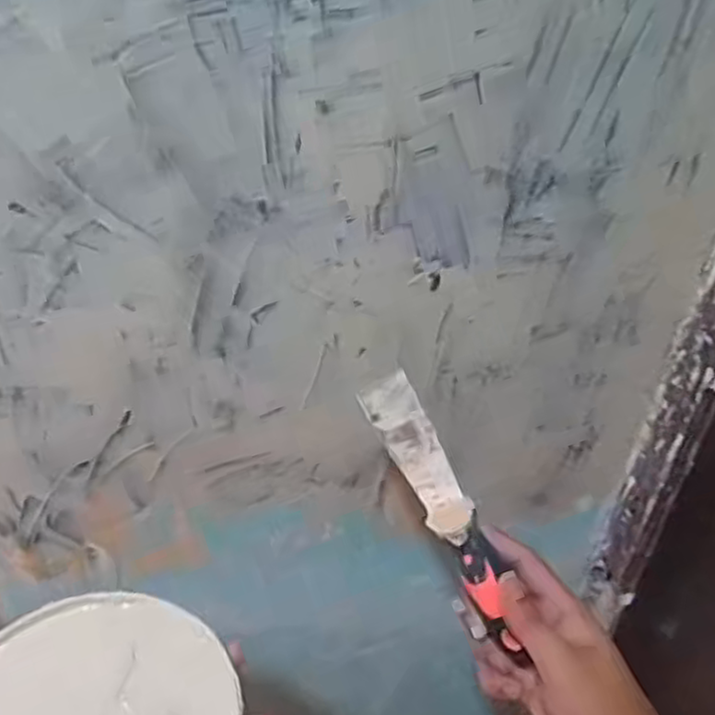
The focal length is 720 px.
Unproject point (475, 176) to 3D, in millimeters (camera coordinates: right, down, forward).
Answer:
(76, -116, 463)

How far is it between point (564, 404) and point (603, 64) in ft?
0.88

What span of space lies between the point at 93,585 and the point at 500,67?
1.744 feet

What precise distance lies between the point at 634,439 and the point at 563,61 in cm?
34.3

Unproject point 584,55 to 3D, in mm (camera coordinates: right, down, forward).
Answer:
(134, -178, 425)

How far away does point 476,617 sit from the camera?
453 mm

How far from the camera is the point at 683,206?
19.46 inches

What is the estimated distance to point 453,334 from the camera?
0.53m

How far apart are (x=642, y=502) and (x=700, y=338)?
17.0cm

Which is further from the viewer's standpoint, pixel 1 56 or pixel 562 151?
pixel 562 151

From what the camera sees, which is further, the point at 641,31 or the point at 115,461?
the point at 115,461

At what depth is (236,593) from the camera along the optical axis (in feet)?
2.20

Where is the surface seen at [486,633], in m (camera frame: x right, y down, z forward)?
(0.081, 0.173, 0.451)

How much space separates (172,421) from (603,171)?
0.35m

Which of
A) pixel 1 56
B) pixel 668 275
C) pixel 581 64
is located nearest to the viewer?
pixel 1 56

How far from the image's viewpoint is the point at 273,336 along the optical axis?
1.688 feet

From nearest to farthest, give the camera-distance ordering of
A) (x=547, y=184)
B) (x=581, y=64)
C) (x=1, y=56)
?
1. (x=1, y=56)
2. (x=581, y=64)
3. (x=547, y=184)

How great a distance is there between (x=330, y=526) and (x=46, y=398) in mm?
265

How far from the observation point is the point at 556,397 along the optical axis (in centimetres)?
58.6

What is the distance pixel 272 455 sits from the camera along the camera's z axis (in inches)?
22.84

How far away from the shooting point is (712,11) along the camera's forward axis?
0.42 meters

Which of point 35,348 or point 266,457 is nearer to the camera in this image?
point 35,348

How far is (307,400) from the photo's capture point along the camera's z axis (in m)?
0.55
